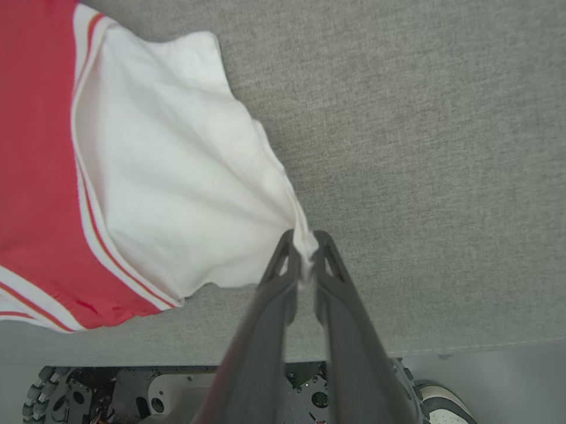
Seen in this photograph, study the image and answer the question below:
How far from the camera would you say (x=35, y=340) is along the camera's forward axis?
0.716 feet

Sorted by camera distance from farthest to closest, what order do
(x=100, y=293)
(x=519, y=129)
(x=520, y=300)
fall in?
(x=100, y=293)
(x=520, y=300)
(x=519, y=129)

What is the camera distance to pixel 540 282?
13.2 cm

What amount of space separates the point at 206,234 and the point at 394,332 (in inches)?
4.48

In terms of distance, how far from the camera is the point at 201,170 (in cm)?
13.5

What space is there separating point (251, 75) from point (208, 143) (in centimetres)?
3.6

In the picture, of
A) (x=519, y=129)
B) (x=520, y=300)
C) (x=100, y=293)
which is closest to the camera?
(x=519, y=129)

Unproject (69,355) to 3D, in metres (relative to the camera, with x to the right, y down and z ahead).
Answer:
(-0.162, 0.109, 0.219)

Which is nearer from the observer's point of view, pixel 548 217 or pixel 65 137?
pixel 548 217

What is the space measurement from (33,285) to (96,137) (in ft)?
0.349

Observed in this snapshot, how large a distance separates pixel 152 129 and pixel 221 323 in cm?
12.0

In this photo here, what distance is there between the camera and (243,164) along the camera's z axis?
5.13 inches

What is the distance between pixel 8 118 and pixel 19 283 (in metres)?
0.097

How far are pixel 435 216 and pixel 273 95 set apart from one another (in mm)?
93

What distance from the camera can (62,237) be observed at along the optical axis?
0.523 ft

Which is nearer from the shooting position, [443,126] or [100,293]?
[443,126]

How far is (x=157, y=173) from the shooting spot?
0.460ft

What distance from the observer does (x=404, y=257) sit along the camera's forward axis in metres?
0.138

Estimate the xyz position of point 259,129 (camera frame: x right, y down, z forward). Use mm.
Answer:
(-10, -36, 127)

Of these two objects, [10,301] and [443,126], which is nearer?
[443,126]

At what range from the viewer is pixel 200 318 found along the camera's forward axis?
0.602 ft

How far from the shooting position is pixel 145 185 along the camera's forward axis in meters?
0.143

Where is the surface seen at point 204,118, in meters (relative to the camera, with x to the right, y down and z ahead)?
(-0.034, -0.042, 0.129)
